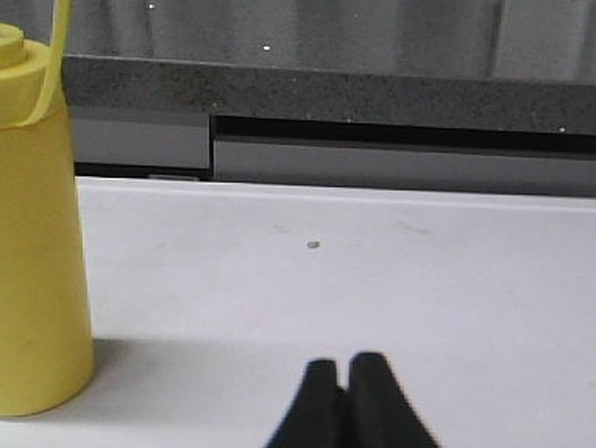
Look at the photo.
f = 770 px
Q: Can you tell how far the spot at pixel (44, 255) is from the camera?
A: 13.4 in
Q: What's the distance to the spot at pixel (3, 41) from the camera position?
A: 12.2 in
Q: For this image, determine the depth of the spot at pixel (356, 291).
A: 18.6 in
